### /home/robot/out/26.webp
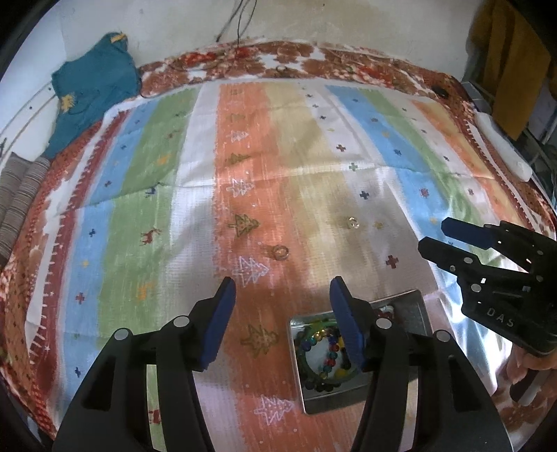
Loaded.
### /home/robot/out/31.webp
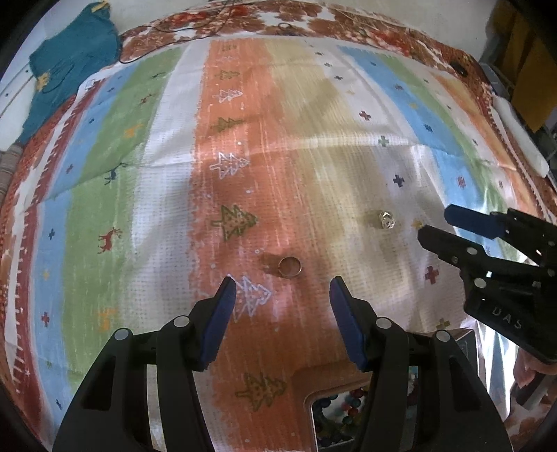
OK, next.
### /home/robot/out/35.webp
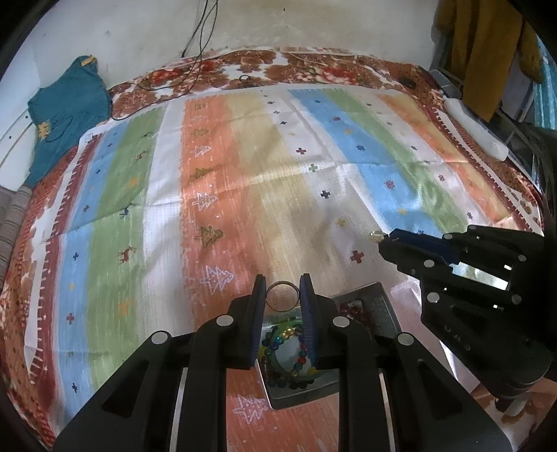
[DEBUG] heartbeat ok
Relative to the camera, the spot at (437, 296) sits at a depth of 8.3 centimeters.
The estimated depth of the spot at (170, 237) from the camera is 28.0 centimeters.
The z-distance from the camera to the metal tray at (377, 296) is 20.2 centimeters.
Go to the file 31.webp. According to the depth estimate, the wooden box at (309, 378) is 14.3 centimeters from the camera.
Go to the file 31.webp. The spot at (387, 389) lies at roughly 4.4 centimeters from the camera.
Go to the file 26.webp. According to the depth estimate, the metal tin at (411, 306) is 19.1 centimeters from the camera.
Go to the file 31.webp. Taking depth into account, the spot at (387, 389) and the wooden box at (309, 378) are 12.5 centimeters apart.
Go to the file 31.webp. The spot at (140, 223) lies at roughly 17.7 centimeters from the camera.
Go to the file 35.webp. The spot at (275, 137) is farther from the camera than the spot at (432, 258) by 30.4 centimeters.
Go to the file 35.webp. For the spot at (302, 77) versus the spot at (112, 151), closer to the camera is the spot at (112, 151).
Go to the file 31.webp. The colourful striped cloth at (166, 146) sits 21.3 centimeters from the camera.
